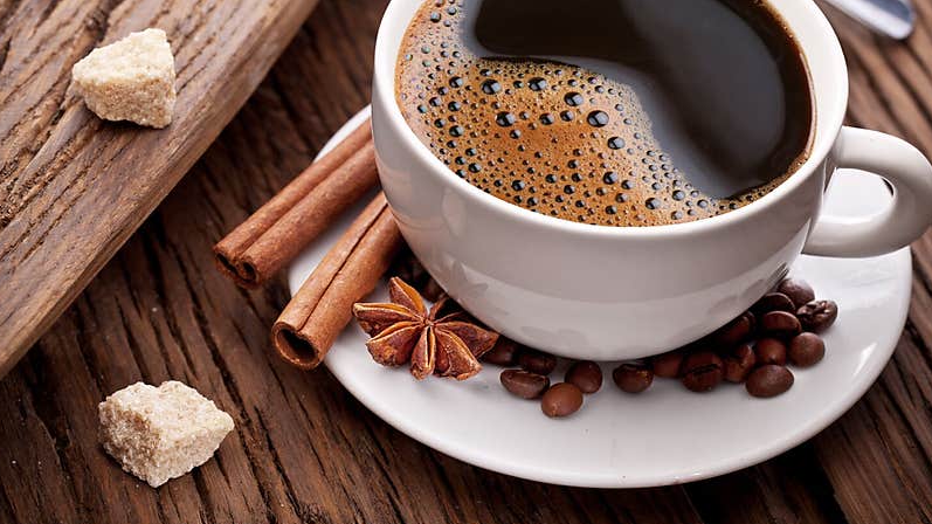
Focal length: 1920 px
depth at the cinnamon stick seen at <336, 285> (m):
0.43
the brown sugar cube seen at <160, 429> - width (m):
0.03
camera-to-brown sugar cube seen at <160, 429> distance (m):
0.41
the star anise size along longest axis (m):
0.03
